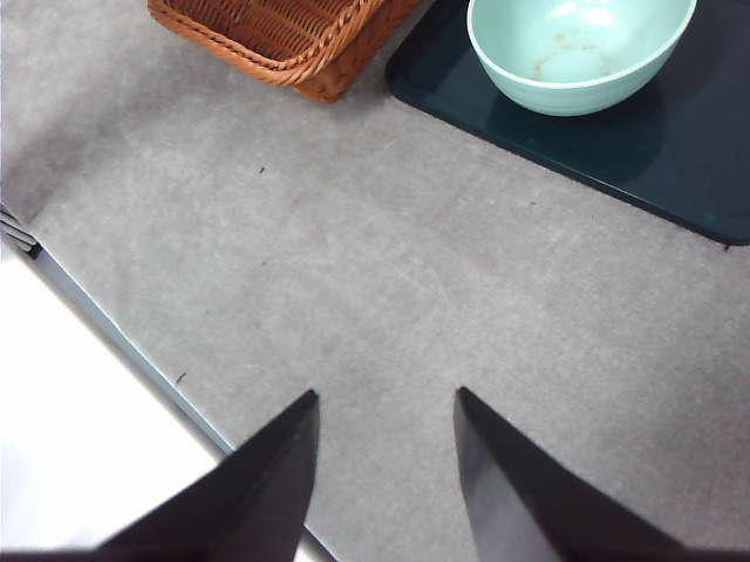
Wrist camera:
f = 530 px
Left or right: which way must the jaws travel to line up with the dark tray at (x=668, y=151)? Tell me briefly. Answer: Right, as far as I can tell.
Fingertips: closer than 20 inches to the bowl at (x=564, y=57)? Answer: Yes
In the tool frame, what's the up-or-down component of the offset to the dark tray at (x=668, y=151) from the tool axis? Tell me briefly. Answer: Looks like 1.2 inches up.
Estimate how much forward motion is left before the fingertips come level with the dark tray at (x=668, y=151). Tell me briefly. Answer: 8.1 inches in the pointing direction.
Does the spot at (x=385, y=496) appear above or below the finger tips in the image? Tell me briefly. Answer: The spot at (x=385, y=496) appears below the finger tips in the image.
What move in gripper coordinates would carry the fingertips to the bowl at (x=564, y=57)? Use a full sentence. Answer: Move the gripper 4.6 inches right, 3.2 inches up and 10.7 inches forward.
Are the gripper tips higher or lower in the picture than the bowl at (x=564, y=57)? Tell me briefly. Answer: In the picture, the gripper tips appear lower than the bowl at (x=564, y=57).
